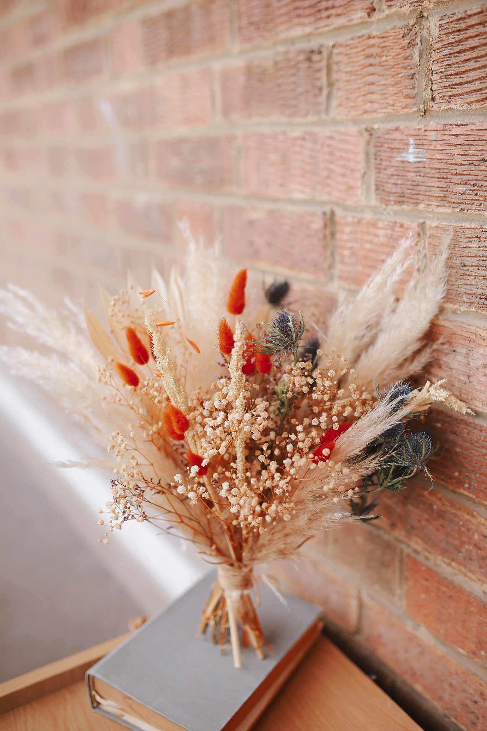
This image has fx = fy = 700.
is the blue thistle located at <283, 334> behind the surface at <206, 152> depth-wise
nope
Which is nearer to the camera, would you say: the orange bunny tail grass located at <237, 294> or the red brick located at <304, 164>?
Pretty sure it's the orange bunny tail grass.
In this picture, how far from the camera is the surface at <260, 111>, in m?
Depth: 1.002 metres.
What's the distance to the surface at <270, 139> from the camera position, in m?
It's 0.997 metres away.
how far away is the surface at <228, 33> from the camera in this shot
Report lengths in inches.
40.2 inches from the camera.
